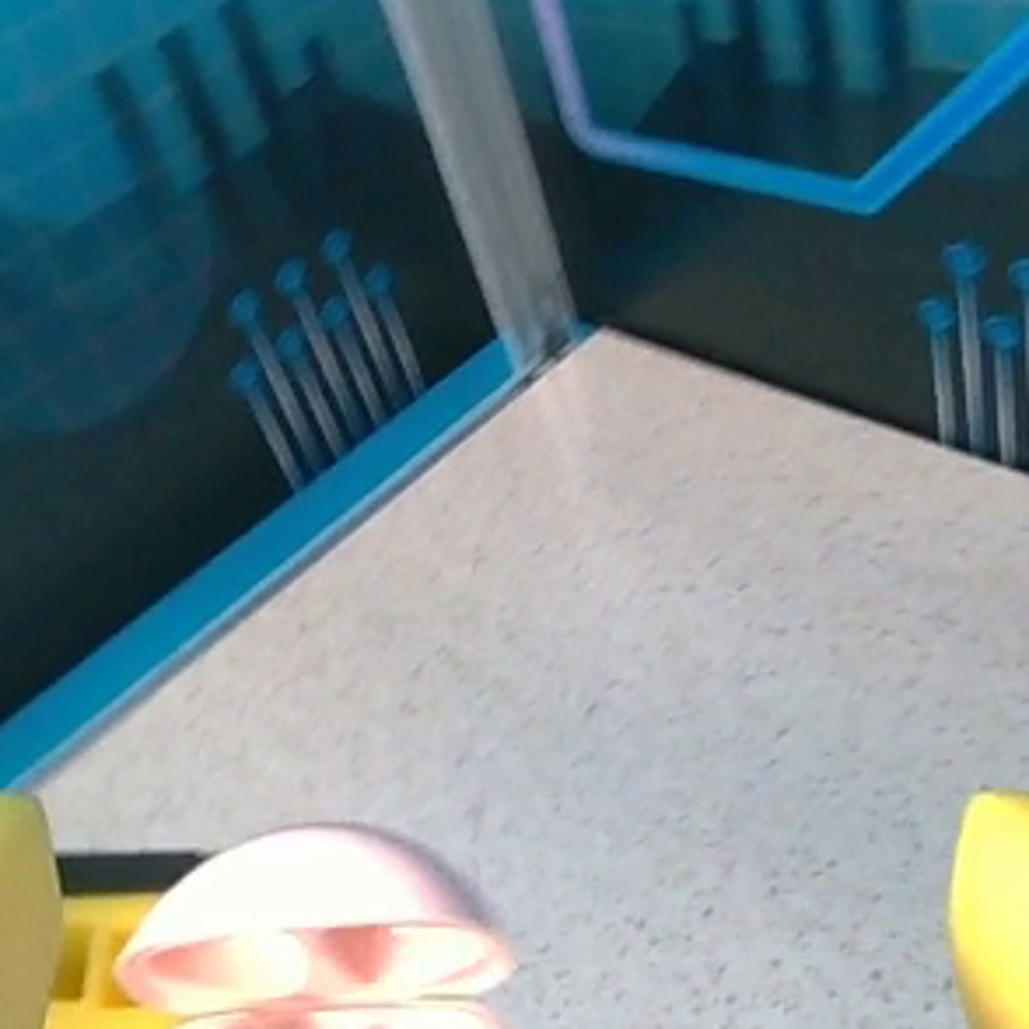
the lid seen at column 323, row 915_width:
21 millimetres
the lid seen at column 323, row 915 actual length:
42 millimetres
the lid seen at column 323, row 915 camera depth:
167 millimetres
